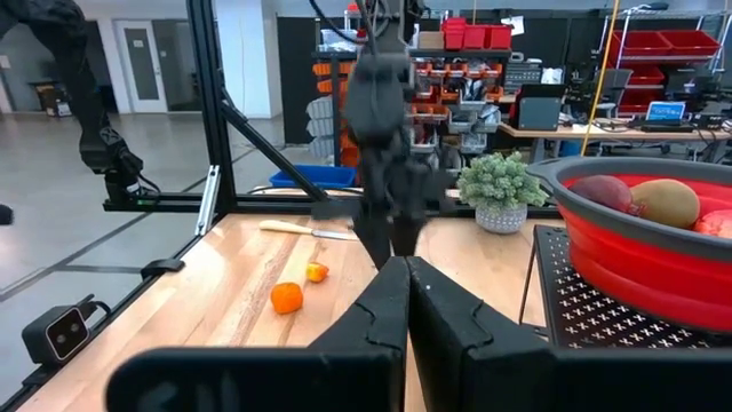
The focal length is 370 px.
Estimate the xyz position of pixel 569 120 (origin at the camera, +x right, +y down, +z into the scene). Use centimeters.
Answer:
(128.7, -55.4, 234.9)

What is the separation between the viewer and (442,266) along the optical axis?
596mm

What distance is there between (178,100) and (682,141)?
542.8cm

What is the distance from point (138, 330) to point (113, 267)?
7.189 feet

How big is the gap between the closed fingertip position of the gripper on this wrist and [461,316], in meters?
0.042

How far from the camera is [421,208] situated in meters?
0.422

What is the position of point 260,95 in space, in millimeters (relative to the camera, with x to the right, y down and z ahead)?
(-1477, -1533, 5059)

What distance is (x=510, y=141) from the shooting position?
2.387 m

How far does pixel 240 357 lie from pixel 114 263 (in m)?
2.730

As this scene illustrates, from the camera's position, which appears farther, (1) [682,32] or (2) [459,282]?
(1) [682,32]

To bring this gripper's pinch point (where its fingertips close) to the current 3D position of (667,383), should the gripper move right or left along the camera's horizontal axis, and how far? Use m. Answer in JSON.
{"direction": "right", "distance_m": 0.018}

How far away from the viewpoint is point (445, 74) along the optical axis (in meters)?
2.217

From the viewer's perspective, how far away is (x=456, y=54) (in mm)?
2138

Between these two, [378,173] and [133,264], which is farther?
[133,264]

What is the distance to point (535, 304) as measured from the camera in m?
0.493

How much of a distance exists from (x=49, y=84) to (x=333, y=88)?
4.833 m

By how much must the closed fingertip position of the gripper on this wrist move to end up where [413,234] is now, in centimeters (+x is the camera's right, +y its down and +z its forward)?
(4.2, 1.2, 32.1)

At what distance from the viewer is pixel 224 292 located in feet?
1.735

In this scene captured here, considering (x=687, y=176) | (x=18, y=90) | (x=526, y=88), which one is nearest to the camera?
(x=687, y=176)

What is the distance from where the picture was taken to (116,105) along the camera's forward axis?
5.153 metres

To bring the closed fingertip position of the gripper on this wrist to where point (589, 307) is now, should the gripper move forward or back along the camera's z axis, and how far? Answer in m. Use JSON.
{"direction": "forward", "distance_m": 0.163}

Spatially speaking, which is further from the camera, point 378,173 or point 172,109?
point 172,109

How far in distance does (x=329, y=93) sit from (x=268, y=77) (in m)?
2.639

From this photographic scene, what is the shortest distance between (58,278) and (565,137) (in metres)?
3.038

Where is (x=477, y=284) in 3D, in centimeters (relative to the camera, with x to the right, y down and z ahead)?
(16.2, 11.4, 54.6)

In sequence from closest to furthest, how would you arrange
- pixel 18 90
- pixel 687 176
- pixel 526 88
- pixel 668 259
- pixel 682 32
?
1. pixel 668 259
2. pixel 687 176
3. pixel 526 88
4. pixel 682 32
5. pixel 18 90

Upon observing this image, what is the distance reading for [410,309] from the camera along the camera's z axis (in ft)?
0.284
